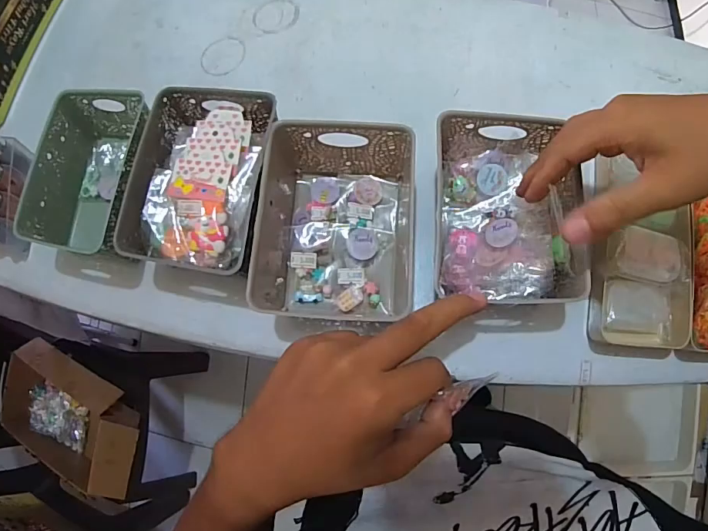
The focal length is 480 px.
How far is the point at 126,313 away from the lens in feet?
1.272

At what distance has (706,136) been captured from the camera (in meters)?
0.193

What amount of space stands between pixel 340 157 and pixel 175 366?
3.119ft

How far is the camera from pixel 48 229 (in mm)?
372

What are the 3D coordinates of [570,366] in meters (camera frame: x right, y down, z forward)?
(0.173, 0.087, 0.355)

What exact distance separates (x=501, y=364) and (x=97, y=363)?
0.980m

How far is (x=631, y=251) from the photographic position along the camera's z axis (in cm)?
33.3

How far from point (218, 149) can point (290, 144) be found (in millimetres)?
57

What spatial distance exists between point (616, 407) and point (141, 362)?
112.9cm

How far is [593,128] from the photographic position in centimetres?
24.0

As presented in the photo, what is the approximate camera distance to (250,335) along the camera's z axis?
1.249ft

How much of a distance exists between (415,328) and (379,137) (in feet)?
0.497

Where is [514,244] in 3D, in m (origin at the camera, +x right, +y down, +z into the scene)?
(0.115, -0.014, 0.329)

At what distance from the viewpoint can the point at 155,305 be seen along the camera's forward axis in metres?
0.389

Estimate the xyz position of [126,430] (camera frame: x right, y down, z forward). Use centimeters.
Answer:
(-47.4, 34.5, 85.5)

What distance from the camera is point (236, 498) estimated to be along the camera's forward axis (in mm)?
256

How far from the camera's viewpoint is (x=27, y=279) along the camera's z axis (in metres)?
0.405
